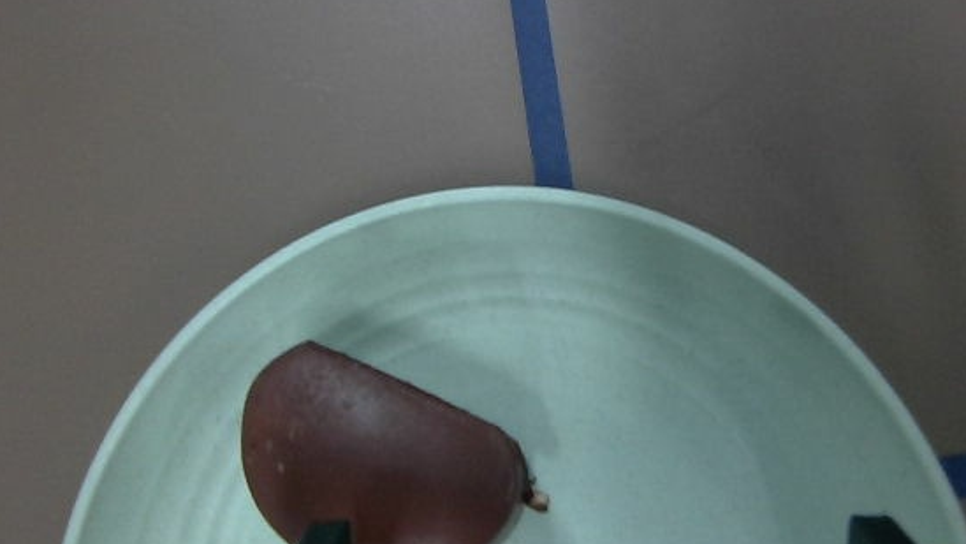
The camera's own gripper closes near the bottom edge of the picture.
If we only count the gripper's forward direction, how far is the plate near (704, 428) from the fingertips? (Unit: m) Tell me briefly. 0.035 m.
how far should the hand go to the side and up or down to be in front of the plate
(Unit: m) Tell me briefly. I'd say 0.029 m to the right and 0.010 m up.
